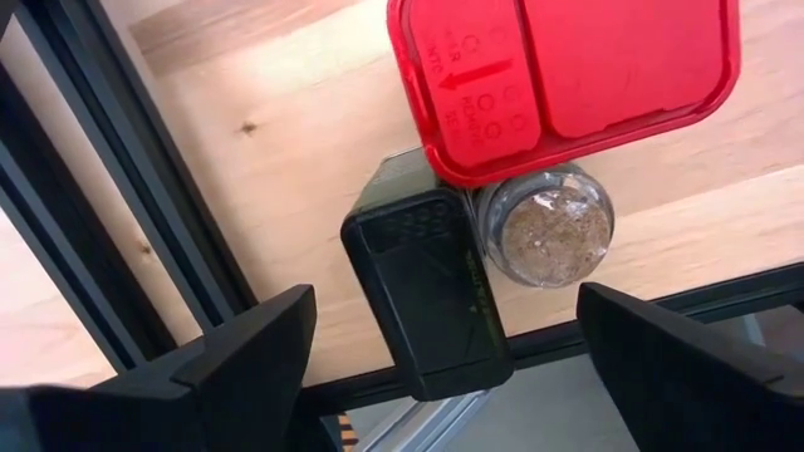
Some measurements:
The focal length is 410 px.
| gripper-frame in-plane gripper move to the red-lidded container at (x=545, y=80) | 1.9 centimetres to the right and 5.6 centimetres up. |
